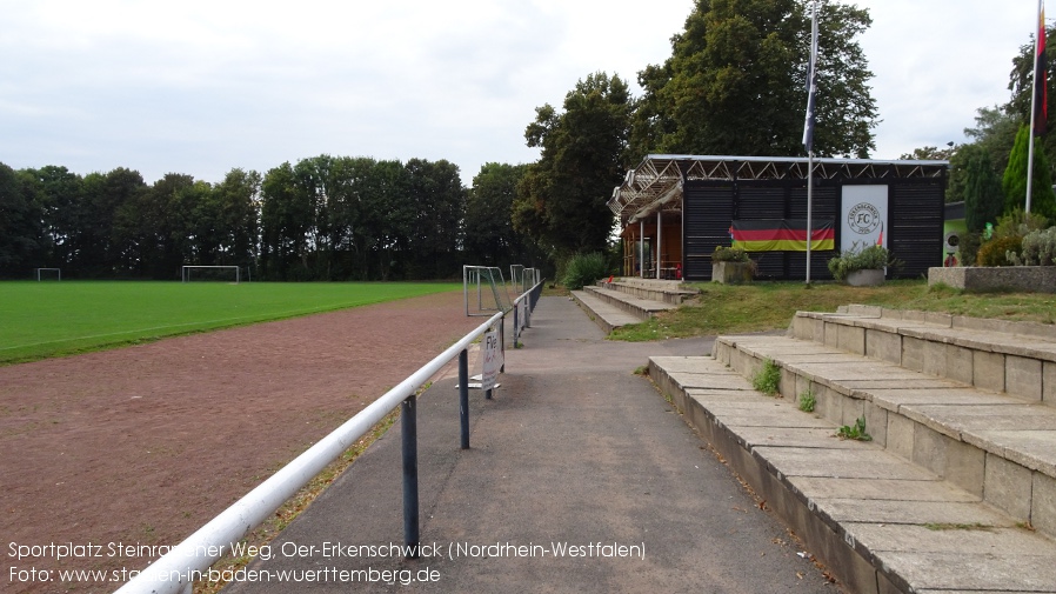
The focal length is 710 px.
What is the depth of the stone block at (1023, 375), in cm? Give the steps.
Opposite edges: (1024, 357), (1024, 398)
True size ≈ 23.2 cm
Size in the image = 398 − 357 = 41 px
Distance from the camera = focal length × true size / size in the image = 710 × 23.2 / 41 = 401.8 cm
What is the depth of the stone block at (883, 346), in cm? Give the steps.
Opposite edges: (865, 346), (901, 346)
True size ≈ 28.9 cm
Size in the image = 901 − 865 = 36 px
Distance from the camera = focal length × true size / size in the image = 710 × 28.9 / 36 = 570.0 cm
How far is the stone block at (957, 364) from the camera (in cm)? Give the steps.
Opposite edges: (958, 346), (958, 381)
True size ≈ 22.8 cm
Size in the image = 381 − 346 = 35 px
Distance from the camera = focal length × true size / size in the image = 710 × 22.8 / 35 = 462.5 cm
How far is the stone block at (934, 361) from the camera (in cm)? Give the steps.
Opposite edges: (934, 342), (934, 376)
True size ≈ 24.0 cm
Size in the image = 376 − 342 = 34 px
Distance from the camera = focal length × true size / size in the image = 710 × 24.0 / 34 = 501.2 cm
